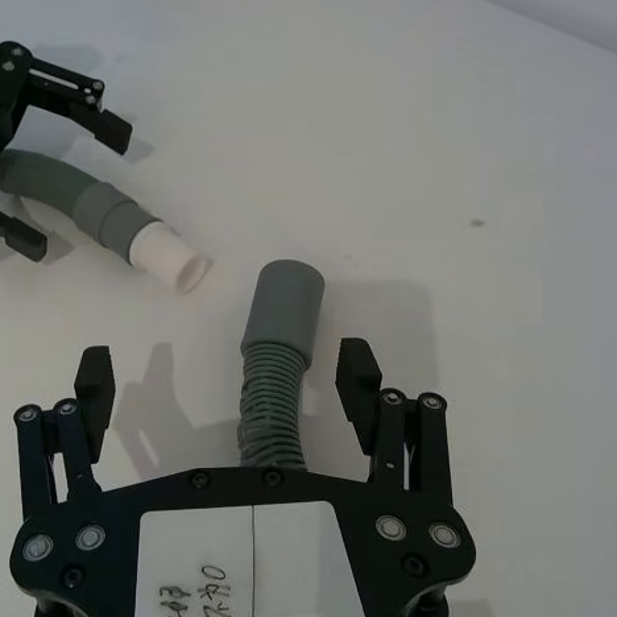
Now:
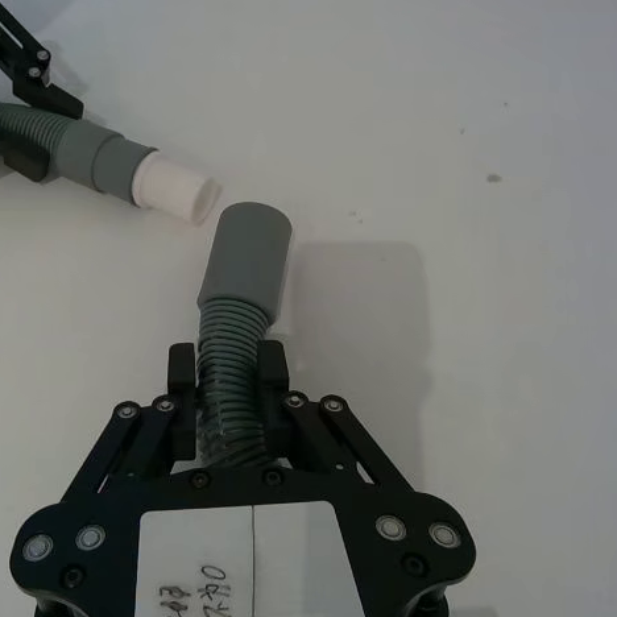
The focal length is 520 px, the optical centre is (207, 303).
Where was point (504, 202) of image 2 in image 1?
[480, 244]
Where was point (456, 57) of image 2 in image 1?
[435, 116]
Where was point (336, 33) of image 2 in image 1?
[329, 96]
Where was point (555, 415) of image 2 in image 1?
[529, 433]
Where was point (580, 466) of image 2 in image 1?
[552, 478]
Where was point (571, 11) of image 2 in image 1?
[534, 75]
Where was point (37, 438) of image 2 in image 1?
hidden
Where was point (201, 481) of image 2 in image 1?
on the gripper
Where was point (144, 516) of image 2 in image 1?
on the gripper
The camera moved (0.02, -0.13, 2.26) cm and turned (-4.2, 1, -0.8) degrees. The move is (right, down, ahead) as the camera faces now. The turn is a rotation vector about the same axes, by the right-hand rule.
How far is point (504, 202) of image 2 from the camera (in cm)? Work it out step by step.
Same point in image 1: (480, 244)
Lens distortion: small
Without the rotation = (480, 244) rotated by (4.2, -1, 0.8) degrees = (472, 209)
Parallax in x = 472 − 504 = -32 px
Pixels from centre = 472 − 207 = 265 px
Depth = (focal length × move right − pixels from centre × move ahead) ÷ parallax = (520 × 0.02 − 265 × 2.26) ÷ (-32) = (10.4 − 598.9) ÷ (-32) = -588.5 ÷ (-32) = 18.4 cm
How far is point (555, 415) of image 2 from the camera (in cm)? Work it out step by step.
Same point in image 1: (529, 433)
Lens distortion: small
Without the rotation = (529, 433) rotated by (4.2, -1, 0.8) degrees = (510, 396)
Parallax in x = 510 − 555 = -45 px
Pixels from centre = 510 − 207 = 303 px
Depth = (focal length × move right − pixels from centre × move ahead) ÷ parallax = (520 × 0.02 − 303 × 2.26) ÷ (-45) = (10.4 − 684.78) ÷ (-45) = -674.38 ÷ (-45) = 15.0 cm
